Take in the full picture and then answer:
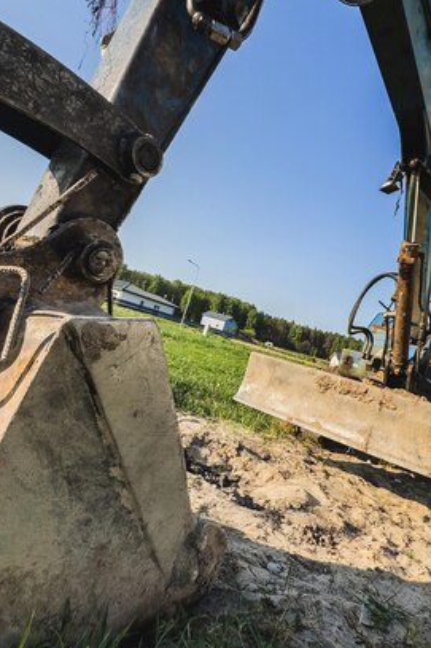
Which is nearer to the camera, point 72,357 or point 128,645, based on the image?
point 72,357

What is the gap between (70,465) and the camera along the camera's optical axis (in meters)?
1.18

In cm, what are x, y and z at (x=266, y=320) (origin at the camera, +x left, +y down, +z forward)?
(-775, -55, 7401)

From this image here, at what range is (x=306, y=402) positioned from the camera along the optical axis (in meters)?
4.69

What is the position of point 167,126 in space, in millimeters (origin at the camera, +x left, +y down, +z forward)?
(156, -643, 1552)

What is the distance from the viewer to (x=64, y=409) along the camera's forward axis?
1.14m

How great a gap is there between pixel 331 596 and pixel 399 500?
232 centimetres

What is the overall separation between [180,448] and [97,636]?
52 cm

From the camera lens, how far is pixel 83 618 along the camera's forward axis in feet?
4.21

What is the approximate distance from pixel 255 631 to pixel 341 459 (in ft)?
12.1

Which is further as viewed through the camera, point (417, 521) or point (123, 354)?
point (417, 521)

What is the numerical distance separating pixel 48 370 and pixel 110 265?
0.42m

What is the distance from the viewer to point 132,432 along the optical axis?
1.27m

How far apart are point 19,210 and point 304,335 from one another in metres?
64.9

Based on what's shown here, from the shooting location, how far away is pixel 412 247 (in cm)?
395

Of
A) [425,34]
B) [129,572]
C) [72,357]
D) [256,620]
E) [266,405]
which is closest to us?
[72,357]

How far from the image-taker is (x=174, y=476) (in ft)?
4.57

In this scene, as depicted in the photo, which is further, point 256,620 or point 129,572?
point 256,620

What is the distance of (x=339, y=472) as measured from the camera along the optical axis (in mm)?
4561

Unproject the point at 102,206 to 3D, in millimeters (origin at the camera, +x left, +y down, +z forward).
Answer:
(339, -354, 1437)

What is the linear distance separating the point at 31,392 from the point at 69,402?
0.10m

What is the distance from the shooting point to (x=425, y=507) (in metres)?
4.16

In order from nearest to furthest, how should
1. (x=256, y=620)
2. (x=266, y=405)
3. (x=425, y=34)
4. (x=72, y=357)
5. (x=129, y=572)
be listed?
(x=72, y=357) → (x=129, y=572) → (x=256, y=620) → (x=425, y=34) → (x=266, y=405)
